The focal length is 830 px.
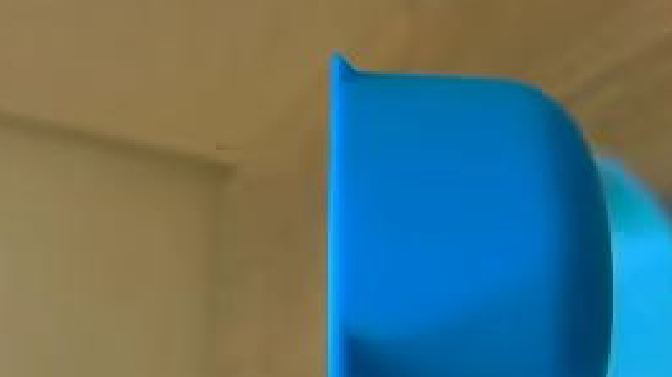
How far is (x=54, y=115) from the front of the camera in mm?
937

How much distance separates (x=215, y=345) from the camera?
1.033 metres

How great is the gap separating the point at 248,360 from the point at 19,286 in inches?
10.90

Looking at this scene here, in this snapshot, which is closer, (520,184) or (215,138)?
(520,184)

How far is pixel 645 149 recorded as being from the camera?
1.360ft

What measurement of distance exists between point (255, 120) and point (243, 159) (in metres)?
0.113

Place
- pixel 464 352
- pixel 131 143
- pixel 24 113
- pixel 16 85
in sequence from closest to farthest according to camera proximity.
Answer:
pixel 464 352 → pixel 16 85 → pixel 24 113 → pixel 131 143

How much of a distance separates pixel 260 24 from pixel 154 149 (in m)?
0.334

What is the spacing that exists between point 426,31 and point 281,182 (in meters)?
0.298

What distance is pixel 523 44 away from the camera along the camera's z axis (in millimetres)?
534

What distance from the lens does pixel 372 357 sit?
0.363 ft

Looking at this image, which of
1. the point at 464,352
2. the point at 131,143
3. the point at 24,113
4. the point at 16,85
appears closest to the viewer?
the point at 464,352

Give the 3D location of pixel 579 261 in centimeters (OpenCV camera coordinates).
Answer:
(3.6, 1.1, 11.9)

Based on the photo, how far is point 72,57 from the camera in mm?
811

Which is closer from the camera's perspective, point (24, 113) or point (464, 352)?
point (464, 352)

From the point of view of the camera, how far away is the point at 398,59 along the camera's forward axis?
0.695m

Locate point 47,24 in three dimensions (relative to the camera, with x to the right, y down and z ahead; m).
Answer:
(-0.253, -0.142, 0.759)

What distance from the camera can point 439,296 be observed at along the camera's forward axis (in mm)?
114

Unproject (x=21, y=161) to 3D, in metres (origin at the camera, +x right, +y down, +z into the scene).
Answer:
(-0.360, -0.028, 0.974)

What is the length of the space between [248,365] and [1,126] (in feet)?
1.295

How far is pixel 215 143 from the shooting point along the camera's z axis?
1005mm

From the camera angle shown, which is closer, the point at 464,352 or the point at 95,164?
the point at 464,352

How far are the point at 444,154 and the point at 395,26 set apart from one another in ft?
1.978
